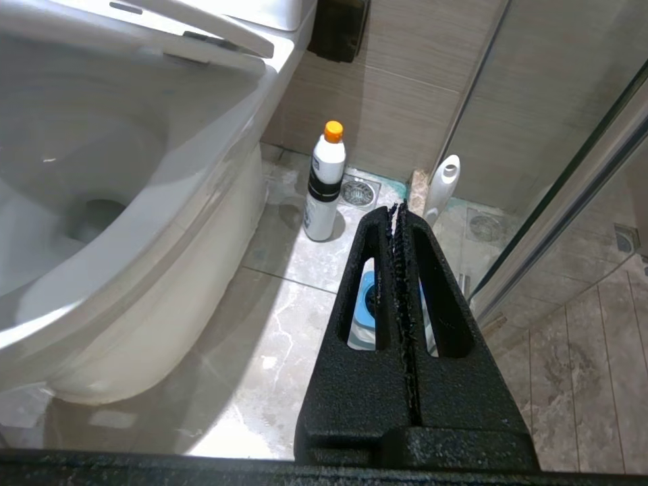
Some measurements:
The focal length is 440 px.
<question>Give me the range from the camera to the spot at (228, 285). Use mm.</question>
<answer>Somewhere near 850 millimeters.</answer>
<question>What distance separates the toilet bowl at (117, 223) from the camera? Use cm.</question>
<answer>The depth is 41.5 centimeters.</answer>
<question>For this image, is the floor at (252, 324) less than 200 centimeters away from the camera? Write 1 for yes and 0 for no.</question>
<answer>1</answer>
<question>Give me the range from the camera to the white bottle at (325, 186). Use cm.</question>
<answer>Close to 80.6 centimeters.</answer>
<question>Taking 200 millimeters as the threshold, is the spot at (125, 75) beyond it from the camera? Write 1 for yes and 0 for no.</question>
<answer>1</answer>
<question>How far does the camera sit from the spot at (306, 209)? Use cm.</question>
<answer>About 89.4 centimeters.</answer>
